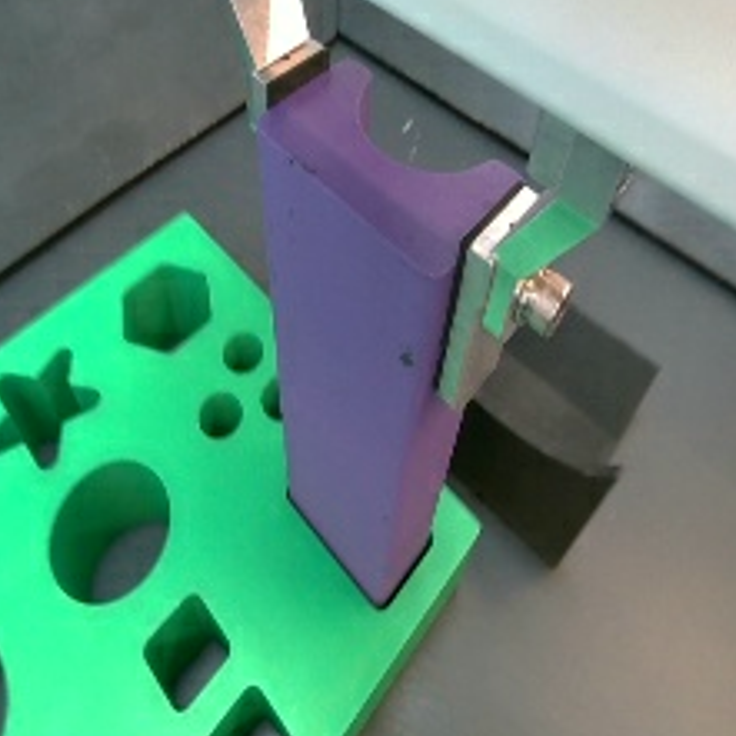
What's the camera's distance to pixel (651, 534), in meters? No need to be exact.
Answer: 0.29 m.
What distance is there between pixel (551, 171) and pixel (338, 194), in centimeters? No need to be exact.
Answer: 5 cm.
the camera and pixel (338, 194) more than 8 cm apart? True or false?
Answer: True.
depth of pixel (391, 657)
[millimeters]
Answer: 206 mm.
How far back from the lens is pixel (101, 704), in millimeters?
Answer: 189 mm.
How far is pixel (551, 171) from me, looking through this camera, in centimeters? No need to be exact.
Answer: 10 cm.
